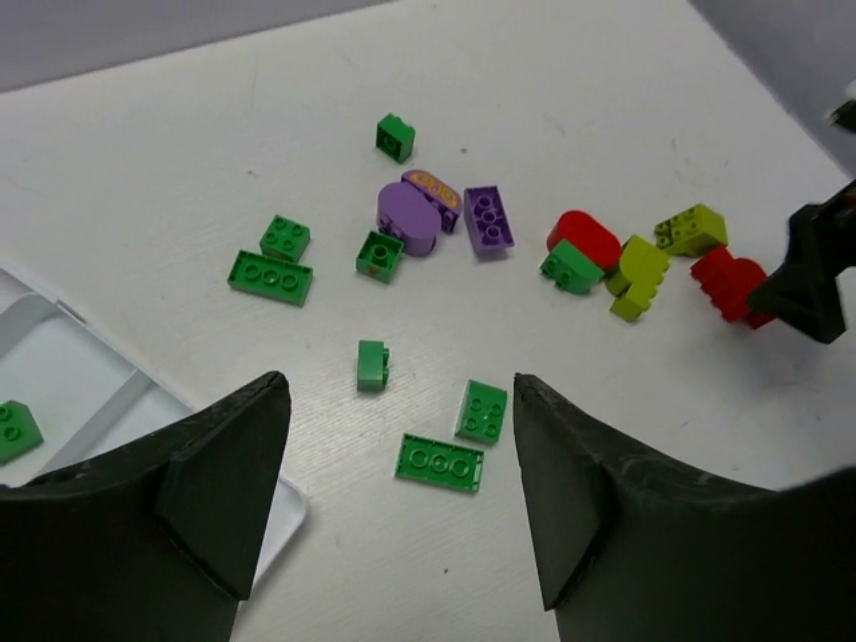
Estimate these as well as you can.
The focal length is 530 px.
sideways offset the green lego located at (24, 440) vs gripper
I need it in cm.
Left by 27.0 cm
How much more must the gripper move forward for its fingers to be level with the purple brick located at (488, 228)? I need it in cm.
28.3 cm
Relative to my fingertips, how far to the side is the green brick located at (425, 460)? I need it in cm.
Right by 1.1 cm
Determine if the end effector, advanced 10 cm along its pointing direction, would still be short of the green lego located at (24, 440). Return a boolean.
False
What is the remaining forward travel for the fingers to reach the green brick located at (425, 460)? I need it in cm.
9.1 cm
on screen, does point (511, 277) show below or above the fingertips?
Above
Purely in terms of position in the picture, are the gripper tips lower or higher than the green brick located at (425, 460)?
Higher
